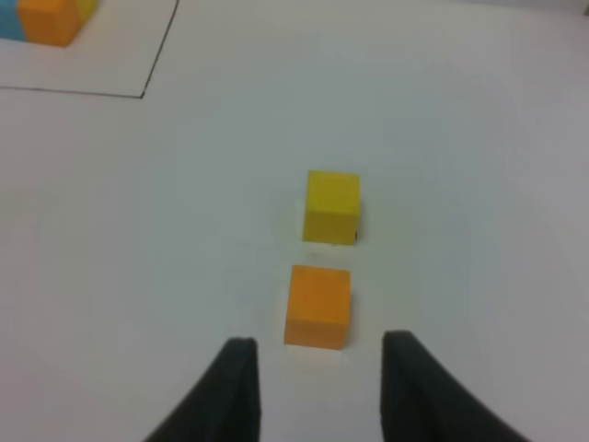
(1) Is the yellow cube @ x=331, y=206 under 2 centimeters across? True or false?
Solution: false
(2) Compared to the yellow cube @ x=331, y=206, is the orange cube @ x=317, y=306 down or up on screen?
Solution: down
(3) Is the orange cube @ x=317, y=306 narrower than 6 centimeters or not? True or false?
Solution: true
